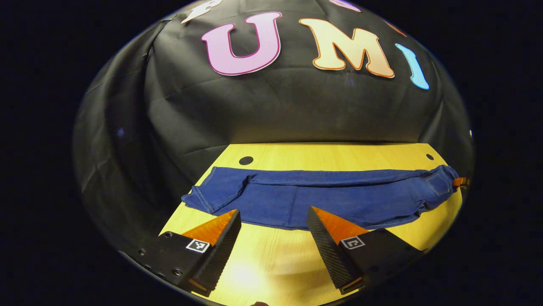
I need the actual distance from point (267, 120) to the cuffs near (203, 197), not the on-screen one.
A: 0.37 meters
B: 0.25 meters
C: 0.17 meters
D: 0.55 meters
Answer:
A
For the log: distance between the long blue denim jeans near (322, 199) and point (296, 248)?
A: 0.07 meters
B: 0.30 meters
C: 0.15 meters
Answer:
C
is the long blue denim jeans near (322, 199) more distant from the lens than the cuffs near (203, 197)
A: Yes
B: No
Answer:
B
